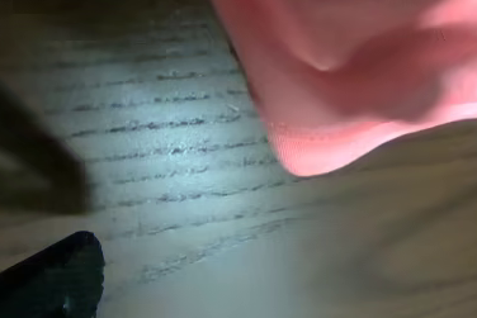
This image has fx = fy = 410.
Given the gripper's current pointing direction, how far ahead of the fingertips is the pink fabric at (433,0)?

1.5 inches

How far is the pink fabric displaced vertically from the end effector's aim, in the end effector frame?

2.0 inches up

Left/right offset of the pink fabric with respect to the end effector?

1.5 inches to the right

